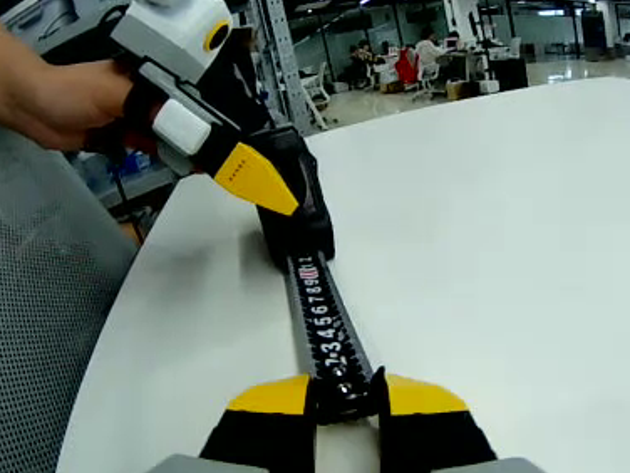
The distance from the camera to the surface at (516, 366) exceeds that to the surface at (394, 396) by three centimetres.
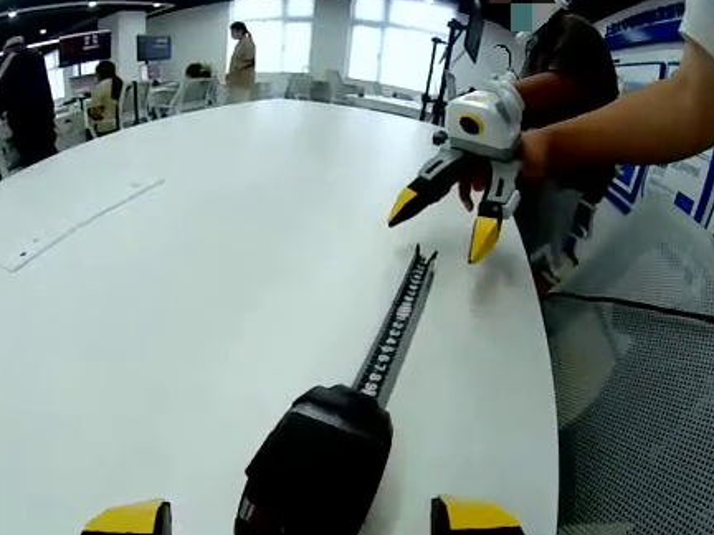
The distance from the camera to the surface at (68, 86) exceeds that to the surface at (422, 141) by one hundred thirty-six centimetres.
